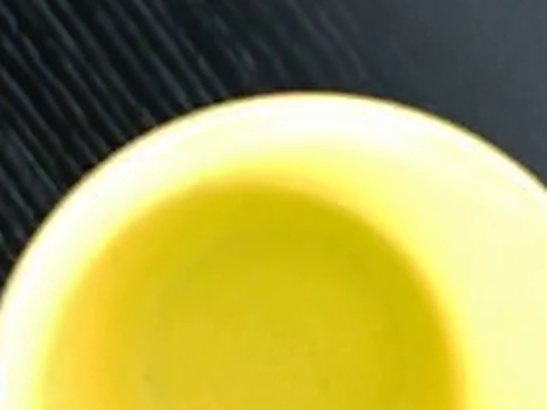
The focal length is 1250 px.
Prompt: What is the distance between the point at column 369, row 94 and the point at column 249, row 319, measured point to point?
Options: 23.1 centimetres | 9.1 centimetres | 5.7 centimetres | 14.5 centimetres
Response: 5.7 centimetres

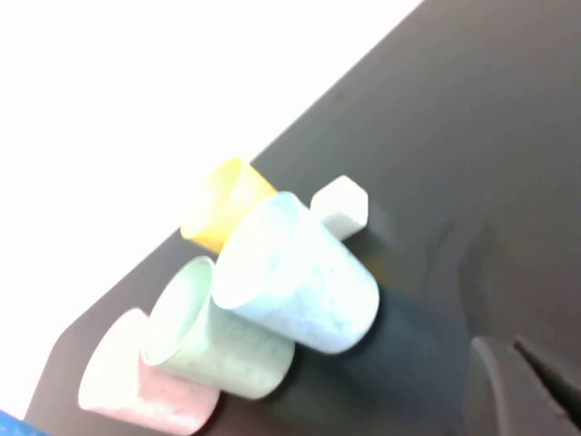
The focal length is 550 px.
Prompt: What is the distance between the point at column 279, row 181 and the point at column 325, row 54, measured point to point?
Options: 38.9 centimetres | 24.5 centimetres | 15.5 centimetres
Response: 15.5 centimetres

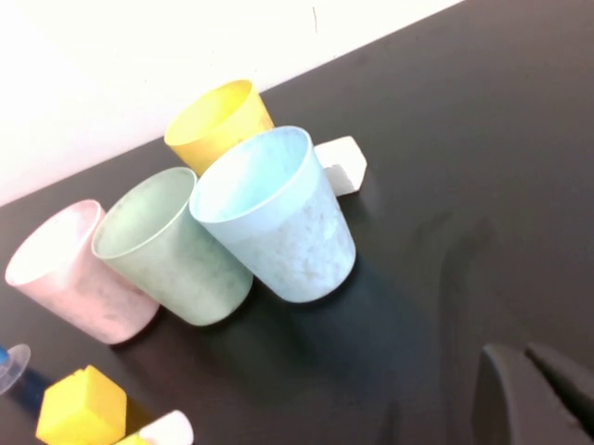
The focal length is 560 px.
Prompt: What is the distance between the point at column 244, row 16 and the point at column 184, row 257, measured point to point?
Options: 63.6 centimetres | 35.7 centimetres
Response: 35.7 centimetres

